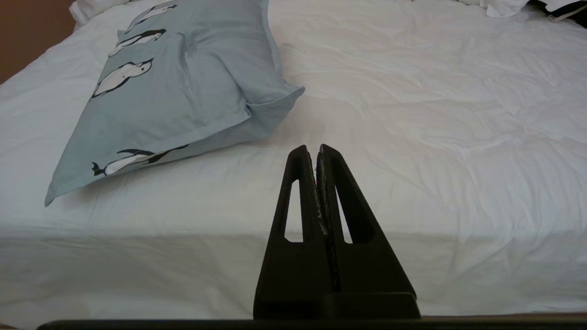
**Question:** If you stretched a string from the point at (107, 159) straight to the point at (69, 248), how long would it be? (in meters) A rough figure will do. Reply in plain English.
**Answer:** That's roughly 0.17 meters.

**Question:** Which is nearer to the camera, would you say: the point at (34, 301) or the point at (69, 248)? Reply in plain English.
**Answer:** The point at (69, 248), I think.

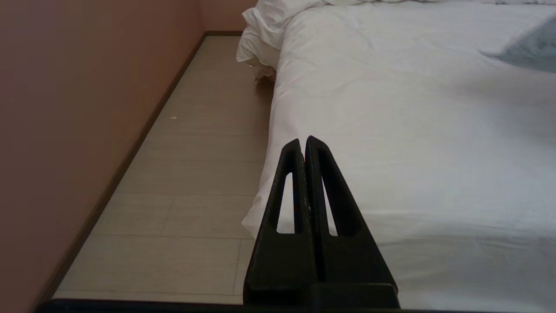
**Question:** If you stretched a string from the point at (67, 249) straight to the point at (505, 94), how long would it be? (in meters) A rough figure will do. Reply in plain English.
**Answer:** That's roughly 1.36 meters.

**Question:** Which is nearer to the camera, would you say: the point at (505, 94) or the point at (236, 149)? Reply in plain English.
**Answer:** The point at (505, 94), I think.

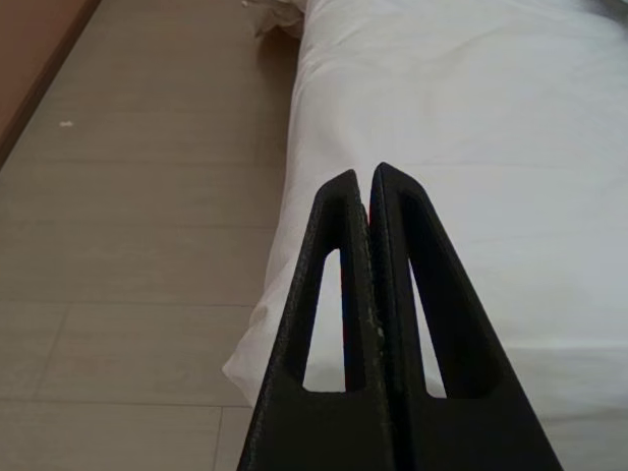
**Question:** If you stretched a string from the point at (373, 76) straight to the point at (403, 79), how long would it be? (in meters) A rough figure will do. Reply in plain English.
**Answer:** That's roughly 0.03 meters.

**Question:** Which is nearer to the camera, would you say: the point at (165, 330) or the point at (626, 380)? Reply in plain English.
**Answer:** The point at (626, 380), I think.

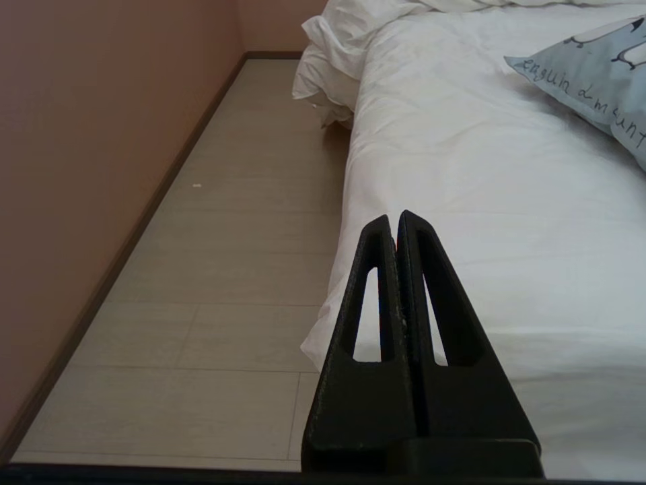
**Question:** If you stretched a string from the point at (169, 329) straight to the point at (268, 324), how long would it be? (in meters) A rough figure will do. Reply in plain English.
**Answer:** That's roughly 0.26 meters.

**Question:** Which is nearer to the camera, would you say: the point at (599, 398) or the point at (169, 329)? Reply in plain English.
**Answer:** The point at (599, 398), I think.

